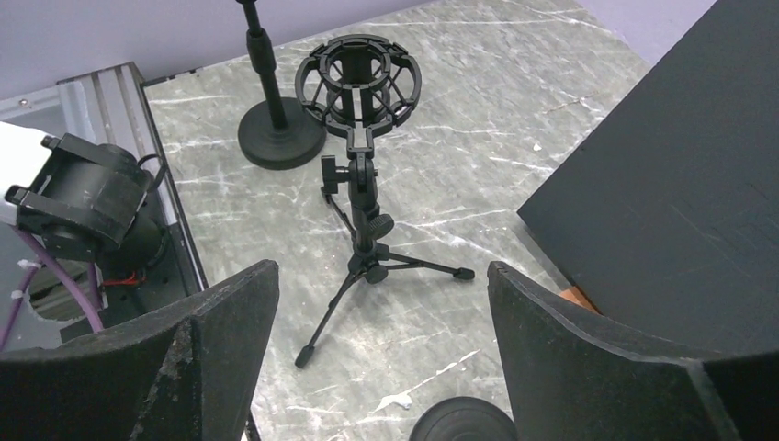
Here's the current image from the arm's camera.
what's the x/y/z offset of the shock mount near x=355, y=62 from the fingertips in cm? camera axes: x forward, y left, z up [15.6, 2.6, 13.9]
